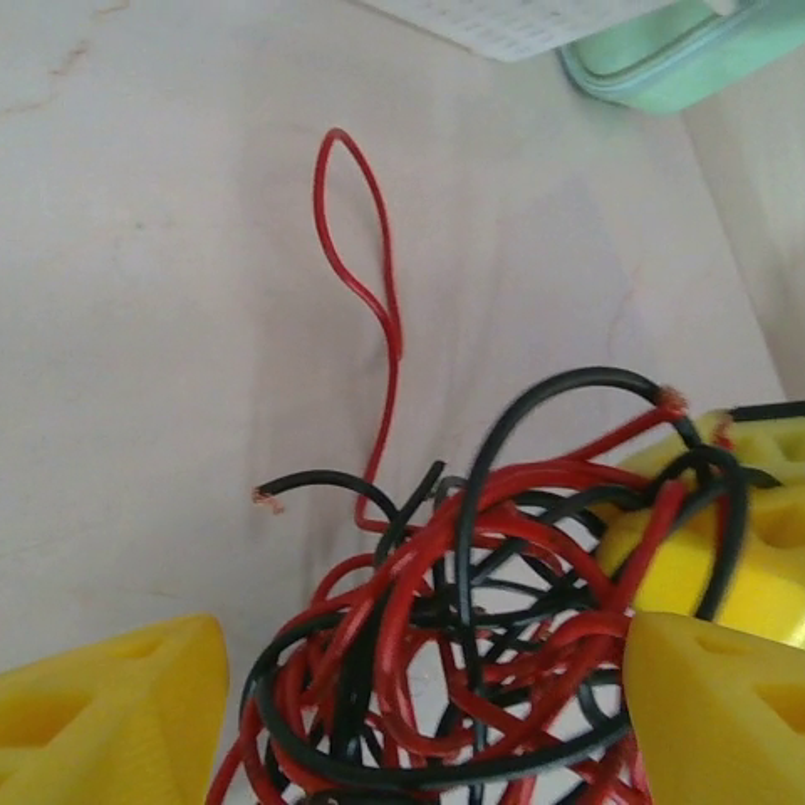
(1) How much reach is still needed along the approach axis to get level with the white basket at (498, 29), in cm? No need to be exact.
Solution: Still 28 centimetres.
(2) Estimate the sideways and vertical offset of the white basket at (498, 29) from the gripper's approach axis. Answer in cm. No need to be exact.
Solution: You'd move 3 centimetres to the right and 10 centimetres up.
